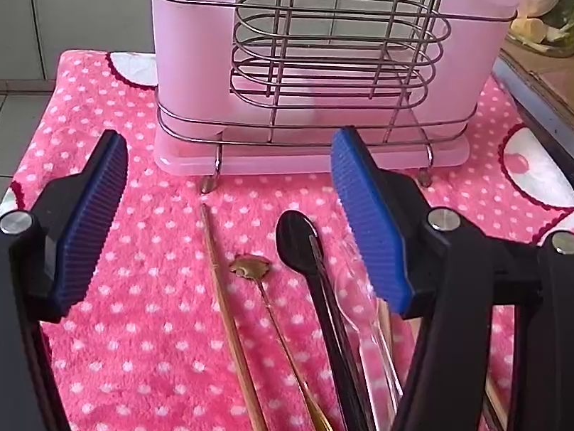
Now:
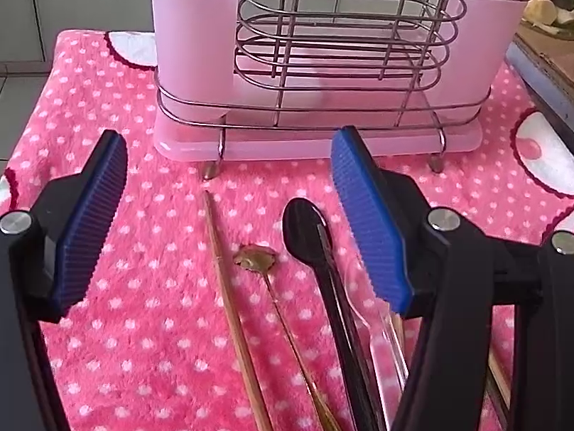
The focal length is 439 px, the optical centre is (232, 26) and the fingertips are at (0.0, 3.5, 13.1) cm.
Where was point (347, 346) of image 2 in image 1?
[337, 349]
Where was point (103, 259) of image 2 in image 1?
[105, 265]
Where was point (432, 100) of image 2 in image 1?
[420, 117]
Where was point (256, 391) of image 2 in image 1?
[251, 391]
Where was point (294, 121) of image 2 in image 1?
[287, 137]
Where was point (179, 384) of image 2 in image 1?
[177, 384]
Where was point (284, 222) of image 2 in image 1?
[278, 233]
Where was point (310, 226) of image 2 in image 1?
[303, 237]
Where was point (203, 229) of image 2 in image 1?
[200, 239]
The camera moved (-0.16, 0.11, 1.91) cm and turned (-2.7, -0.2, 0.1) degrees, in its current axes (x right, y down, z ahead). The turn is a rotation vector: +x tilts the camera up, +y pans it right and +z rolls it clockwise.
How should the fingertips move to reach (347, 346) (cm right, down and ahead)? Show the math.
In image 1: (337, 349)
Lens distortion: too large to triangulate
Depth ≈ 19.4 cm
Right of the camera ≈ 6.5 cm
Down from the camera ≈ 18.1 cm
From the fingertips = (right, down, depth) - fingertips = (6.5, 18.1, 19.4) - (0.0, 3.5, 13.1) = (6.5, 14.6, 6.3) cm
Would the fingertips close on that exact spot? no
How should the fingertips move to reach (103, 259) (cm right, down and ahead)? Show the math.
In image 1: (105, 265)
Lens distortion: too large to triangulate
Depth ≈ 24.5 cm
Right of the camera ≈ -8.3 cm
Down from the camera ≈ 15.0 cm
From the fingertips = (right, down, depth) - fingertips = (-8.3, 15.0, 24.5) - (0.0, 3.5, 13.1) = (-8.3, 11.5, 11.4) cm
Would the fingertips close on that exact spot? no
